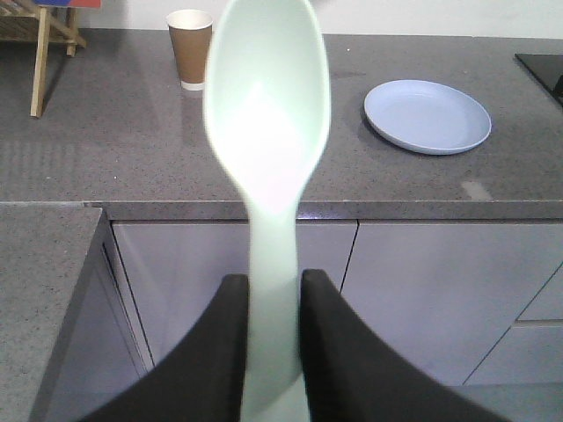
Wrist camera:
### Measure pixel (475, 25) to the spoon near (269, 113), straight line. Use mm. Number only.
1139

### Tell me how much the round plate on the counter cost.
I can't tell what the plate cost from the photo.

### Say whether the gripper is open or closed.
The gripper is closed around the handle of a pale green utensil.

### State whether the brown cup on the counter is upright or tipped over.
Standing upright

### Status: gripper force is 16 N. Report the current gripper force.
The gripper force is 16 N.

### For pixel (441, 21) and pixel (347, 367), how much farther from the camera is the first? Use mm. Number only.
1012

